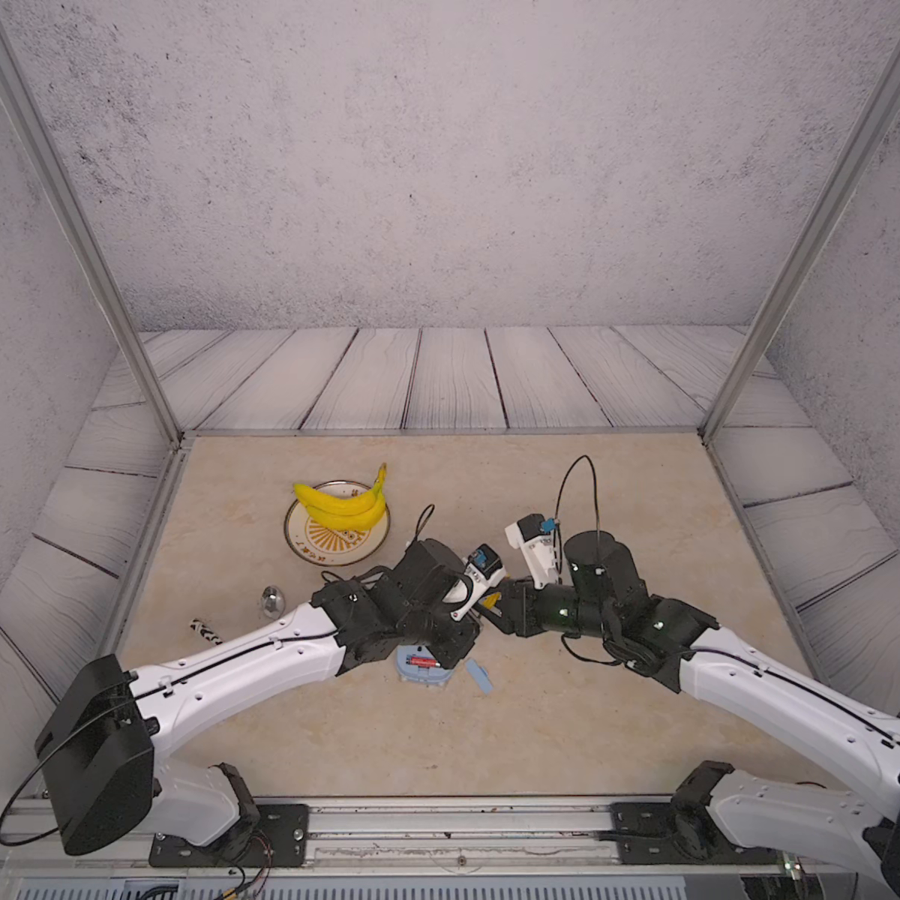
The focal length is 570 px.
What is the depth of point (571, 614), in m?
0.656
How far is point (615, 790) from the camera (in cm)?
78.5
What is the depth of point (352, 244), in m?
0.960
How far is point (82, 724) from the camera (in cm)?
46.5
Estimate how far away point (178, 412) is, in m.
1.235
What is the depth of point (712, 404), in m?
1.214
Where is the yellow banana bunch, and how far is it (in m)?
(353, 512), 1.041 m
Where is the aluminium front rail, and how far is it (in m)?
(577, 841), 0.750 m
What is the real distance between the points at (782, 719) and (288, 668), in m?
0.428
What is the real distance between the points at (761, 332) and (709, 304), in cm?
11.7
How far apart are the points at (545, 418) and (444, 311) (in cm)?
35.8
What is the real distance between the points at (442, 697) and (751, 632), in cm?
53.0
